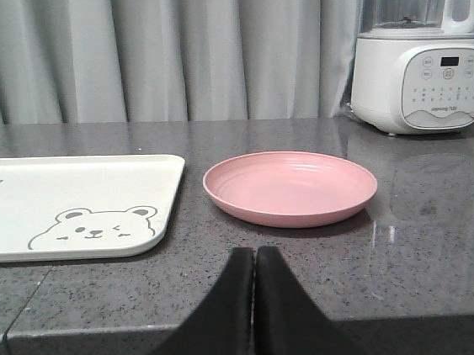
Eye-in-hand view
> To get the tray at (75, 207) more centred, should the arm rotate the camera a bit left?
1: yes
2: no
1
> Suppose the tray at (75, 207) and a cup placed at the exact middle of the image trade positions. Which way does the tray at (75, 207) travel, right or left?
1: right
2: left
1
